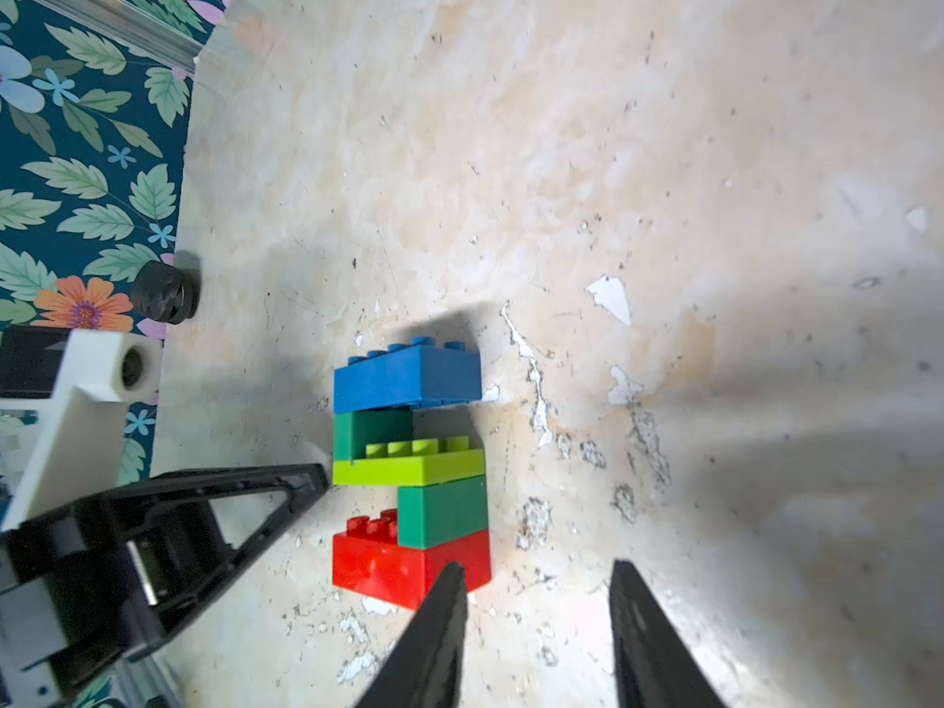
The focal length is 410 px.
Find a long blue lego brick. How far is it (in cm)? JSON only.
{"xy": [419, 376], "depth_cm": 14.6}
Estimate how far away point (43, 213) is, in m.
0.523
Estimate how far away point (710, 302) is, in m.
0.117
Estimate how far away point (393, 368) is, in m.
0.155
